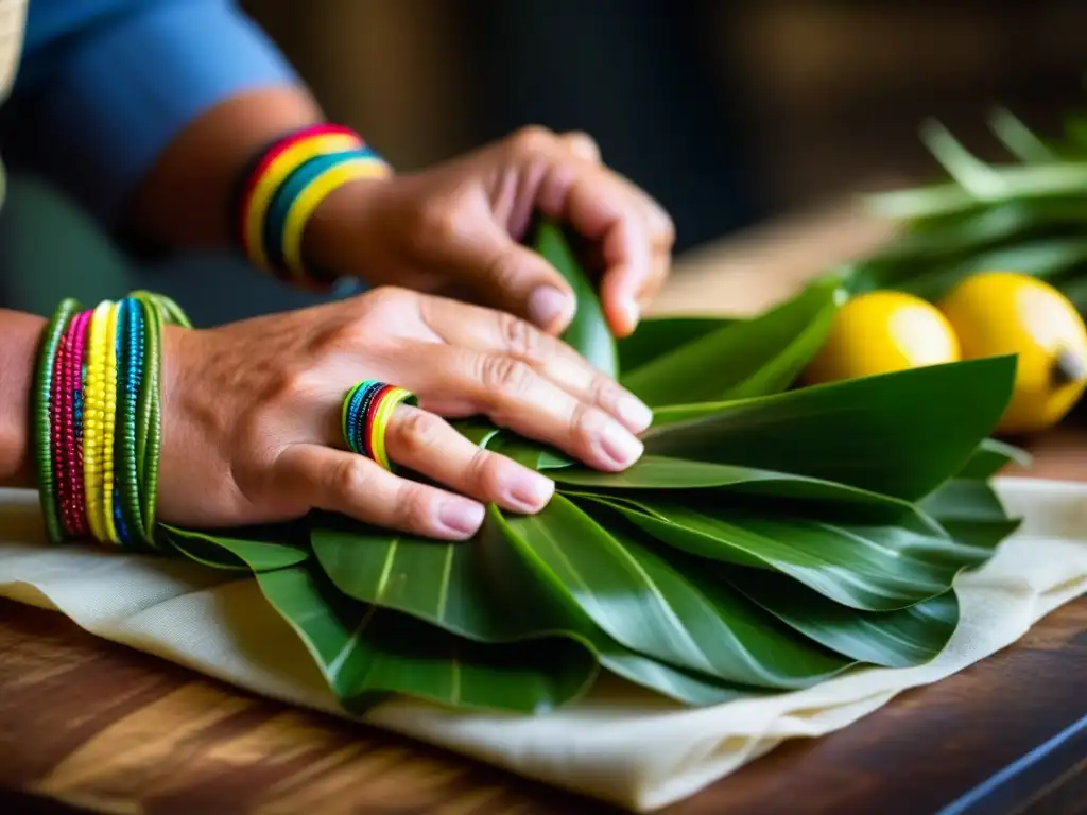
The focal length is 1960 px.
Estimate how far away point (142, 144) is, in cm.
107.3
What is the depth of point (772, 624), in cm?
66.0
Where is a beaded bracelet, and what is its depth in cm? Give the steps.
Pixel: (101, 419)
Edges: (92, 537), (109, 302)
Span in the image = √((109 − 92)² + (537 − 302)²) = 236 px
Actual span ≈ 8.6 cm
Depth = focal length × actual span / span in the image = 1960 × 8.6 / 236 = 71.4 cm
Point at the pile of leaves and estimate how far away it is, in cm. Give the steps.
Pixel: (671, 531)
Edges: (292, 622), (1016, 452)
Span in the image = √((1016 − 292)² + (622 − 452)²) = 744 px
Actual span ≈ 25.7 cm
Depth = focal length × actual span / span in the image = 1960 × 25.7 / 744 = 67.7 cm
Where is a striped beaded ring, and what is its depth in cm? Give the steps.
Pixel: (371, 417)
Edges: (361, 454), (380, 382)
Span in the image = √((380 − 361)² + (454 − 382)²) = 74 px
Actual span ≈ 2.7 cm
Depth = focal length × actual span / span in the image = 1960 × 2.7 / 74 = 71.5 cm
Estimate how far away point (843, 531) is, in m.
0.71
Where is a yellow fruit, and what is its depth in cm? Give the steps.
Pixel: (883, 337)
Edges: (809, 363), (948, 324)
Span in the image = √((948 − 809)² + (363 − 324)²) = 144 px
Actual span ≈ 6.2 cm
Depth = focal length × actual span / span in the image = 1960 × 6.2 / 144 = 84.4 cm
